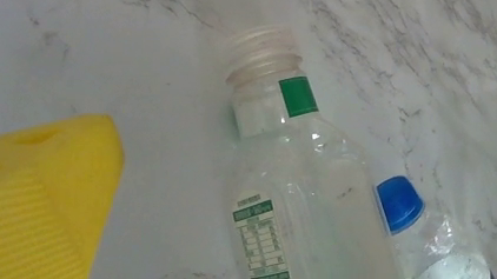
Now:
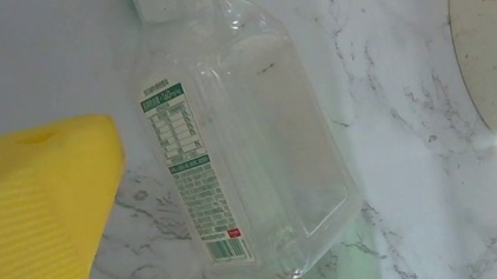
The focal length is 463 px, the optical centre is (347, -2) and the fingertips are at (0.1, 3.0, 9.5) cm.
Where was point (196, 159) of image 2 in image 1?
[277, 274]
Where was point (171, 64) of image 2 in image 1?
[263, 179]
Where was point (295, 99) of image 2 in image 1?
[368, 224]
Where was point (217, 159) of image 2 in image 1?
[295, 274]
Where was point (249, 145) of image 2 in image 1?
[324, 263]
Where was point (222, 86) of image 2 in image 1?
[305, 205]
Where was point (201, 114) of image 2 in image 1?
[284, 227]
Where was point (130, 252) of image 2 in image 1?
out of view
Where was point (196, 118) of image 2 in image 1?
[280, 233]
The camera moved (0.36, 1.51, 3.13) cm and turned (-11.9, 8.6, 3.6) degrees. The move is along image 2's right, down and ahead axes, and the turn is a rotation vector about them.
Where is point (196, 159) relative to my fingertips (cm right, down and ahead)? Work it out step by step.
Match in image 1: (277, 274)
Lens distortion: small
Corrected for the turn = (277, 274) rotated by (11.9, -8.6, -3.6) degrees = (228, 168)
Disparity in x = 228 − 196 = 32 px
Pixels from centre = 228 − 347 = -119 px
Depth = (focal length × move right − pixels from centre × move ahead) ÷ disparity = (463 × 0.36 − (-119) × 3.13) ÷ 32 = (166.68 − (-372.47)) ÷ 32 = 539.15 ÷ 32 = 16.8 cm
Right of the camera = (x − centre x) × depth ÷ focal length = (196 − 347) × 16.8 ÷ 463 = -5.5 cm
Down from the camera = (y − centre y) × depth ÷ focal length = (159 − (-2)) × 16.8 ÷ 463 = 5.8 cm
From the fingertips = (right, down, depth) − fingertips = (-5.5, 5.8, 16.8) − (0.1, 3.0, 9.5) = (-5.6, 2.8, 7.3) cm
Is that point where the fingertips would close? no
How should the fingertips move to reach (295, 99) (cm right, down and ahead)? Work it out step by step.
Match in image 1: (368, 224)
Lens distortion: small, but there's too little parallax to triangulate reliably
Depth by eye ≈ 19.0 cm
Right of the camera = (x − centre x) × depth ÷ focal length = (295 − 347) × 19.0 ÷ 463 = -2.1 cm
Down from the camera = (y − centre y) × depth ÷ focal length = (99 − (-2)) × 19.0 ÷ 463 = 4.1 cm
From the fingertips = (right, down, depth) − fingertips = (-2.1, 4.1, 19.0) − (0.1, 3.0, 9.5) = (-2.2, 1.1, 9.5) cm
Is that point where the fingertips would close? no
